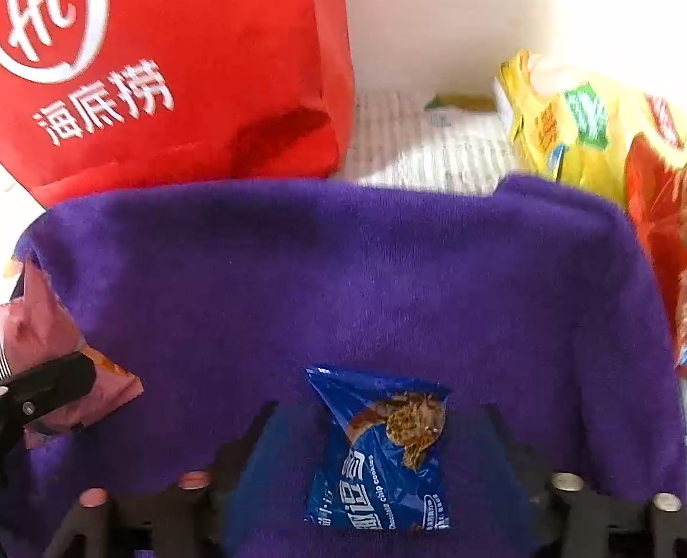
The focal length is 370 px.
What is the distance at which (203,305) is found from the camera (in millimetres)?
164

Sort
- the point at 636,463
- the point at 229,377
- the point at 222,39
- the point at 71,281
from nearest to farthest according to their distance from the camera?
the point at 636,463 → the point at 222,39 → the point at 229,377 → the point at 71,281

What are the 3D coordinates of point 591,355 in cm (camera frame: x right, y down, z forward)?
(9.6, 2.8, 11.6)

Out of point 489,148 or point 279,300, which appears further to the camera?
point 489,148

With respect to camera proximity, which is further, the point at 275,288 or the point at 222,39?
the point at 275,288

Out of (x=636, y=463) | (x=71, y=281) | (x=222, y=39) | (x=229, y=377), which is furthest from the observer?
(x=71, y=281)

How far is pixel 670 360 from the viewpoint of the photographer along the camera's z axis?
94mm

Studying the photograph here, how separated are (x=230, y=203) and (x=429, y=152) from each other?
0.124 m

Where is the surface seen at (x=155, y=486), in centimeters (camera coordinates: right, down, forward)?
(-8.6, 8.8, 12.6)

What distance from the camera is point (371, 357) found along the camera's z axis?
14.2 centimetres

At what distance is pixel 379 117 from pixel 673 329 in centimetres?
21.5

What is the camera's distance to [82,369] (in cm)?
12.0

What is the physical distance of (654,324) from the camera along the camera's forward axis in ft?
0.332

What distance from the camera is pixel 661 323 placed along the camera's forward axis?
3.94 inches

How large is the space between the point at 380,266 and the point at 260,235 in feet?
0.184

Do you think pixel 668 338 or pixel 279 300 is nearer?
pixel 668 338

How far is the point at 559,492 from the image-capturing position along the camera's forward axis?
60 millimetres

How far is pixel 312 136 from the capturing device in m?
0.162

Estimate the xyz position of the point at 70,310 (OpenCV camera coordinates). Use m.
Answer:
(-0.169, 0.014, 0.177)

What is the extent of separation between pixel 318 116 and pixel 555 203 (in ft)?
0.361

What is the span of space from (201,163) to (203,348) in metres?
0.090

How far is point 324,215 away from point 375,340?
5.7 cm

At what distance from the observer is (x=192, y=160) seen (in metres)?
0.165
